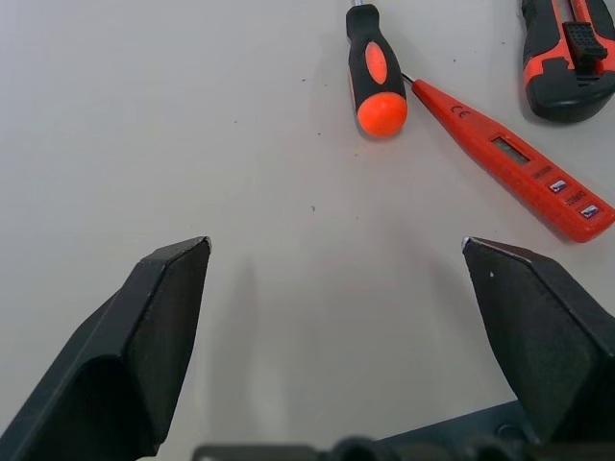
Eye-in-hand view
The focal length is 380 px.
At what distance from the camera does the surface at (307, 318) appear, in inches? Estimated at 5.4 in.
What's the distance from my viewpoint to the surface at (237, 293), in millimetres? Roughly 144 mm from the viewpoint.
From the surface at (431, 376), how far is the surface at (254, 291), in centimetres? It comes to 6.8 cm.
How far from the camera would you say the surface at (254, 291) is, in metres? Roughly 0.144 m.
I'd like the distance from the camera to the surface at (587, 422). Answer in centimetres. It's roughly 6.1 cm from the lens.
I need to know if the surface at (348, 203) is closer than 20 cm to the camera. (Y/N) Y
